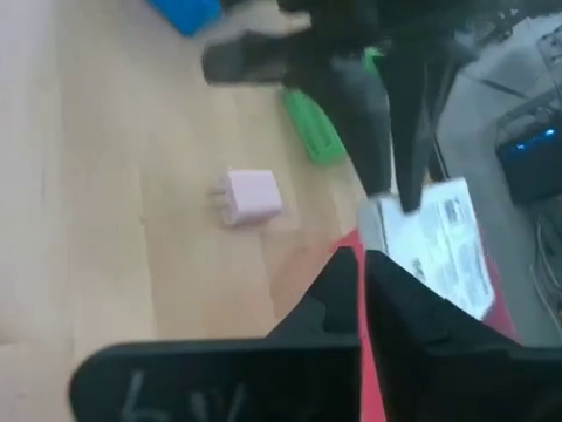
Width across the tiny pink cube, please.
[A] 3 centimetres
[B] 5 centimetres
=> [B]
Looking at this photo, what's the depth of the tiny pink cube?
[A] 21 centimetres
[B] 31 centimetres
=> [B]
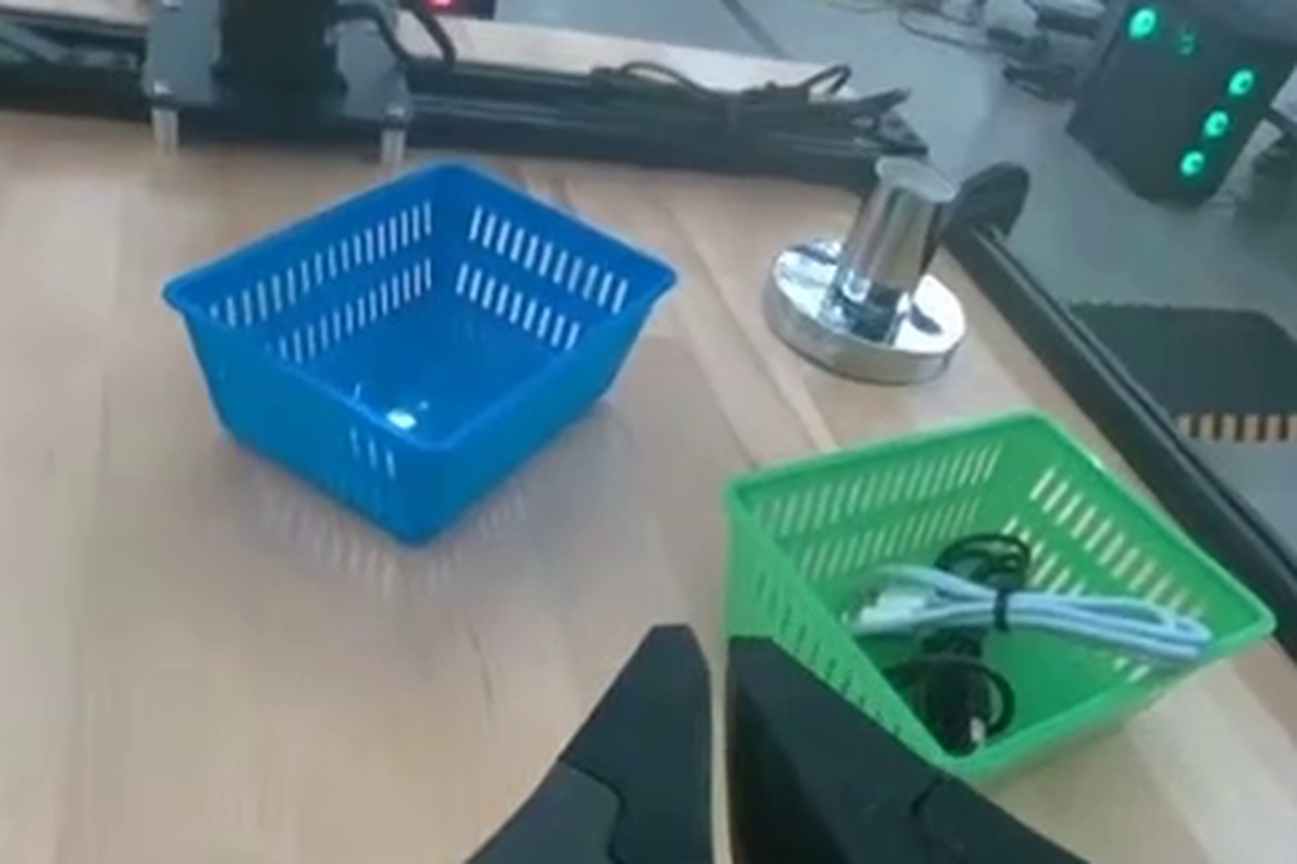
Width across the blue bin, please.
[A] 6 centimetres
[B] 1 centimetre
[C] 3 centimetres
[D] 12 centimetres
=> [D]
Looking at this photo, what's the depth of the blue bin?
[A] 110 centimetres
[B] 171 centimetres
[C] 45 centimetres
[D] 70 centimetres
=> [C]
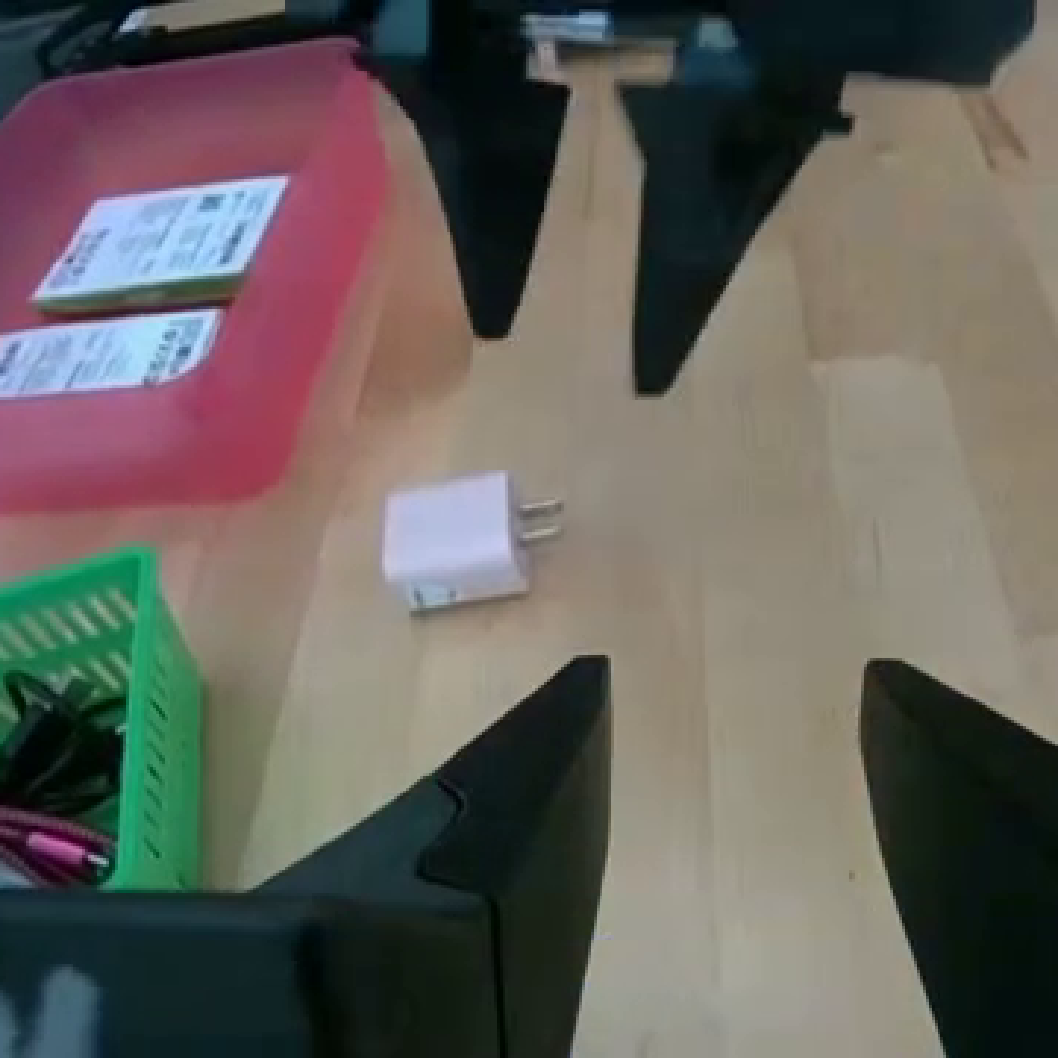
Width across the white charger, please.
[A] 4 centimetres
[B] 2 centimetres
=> [A]
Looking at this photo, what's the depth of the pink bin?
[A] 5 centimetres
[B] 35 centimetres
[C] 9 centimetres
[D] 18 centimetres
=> [B]
